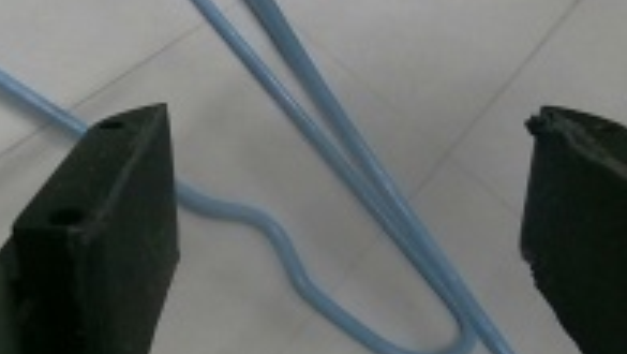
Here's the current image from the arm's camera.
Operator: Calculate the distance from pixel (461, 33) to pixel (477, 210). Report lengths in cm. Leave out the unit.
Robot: 8.6
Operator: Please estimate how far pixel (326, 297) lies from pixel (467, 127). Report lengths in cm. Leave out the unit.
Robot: 10.0
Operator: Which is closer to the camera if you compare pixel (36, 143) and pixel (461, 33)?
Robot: pixel (36, 143)
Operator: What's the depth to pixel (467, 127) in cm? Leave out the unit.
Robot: 26.1
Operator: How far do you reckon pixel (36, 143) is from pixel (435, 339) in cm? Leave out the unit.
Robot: 12.7
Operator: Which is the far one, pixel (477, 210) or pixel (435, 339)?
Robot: pixel (477, 210)
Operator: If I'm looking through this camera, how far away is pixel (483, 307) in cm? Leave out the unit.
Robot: 21.8
